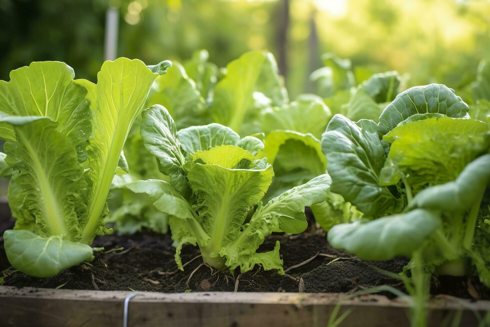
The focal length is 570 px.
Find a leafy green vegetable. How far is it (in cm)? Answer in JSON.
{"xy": [220, 192], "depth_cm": 72.1}
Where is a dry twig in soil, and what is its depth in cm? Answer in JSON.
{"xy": [302, 263], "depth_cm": 80.2}
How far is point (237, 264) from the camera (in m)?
0.734
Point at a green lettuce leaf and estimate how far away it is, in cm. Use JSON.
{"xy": [110, 128], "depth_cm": 74.9}
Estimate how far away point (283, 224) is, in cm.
74.8
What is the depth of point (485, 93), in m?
1.156
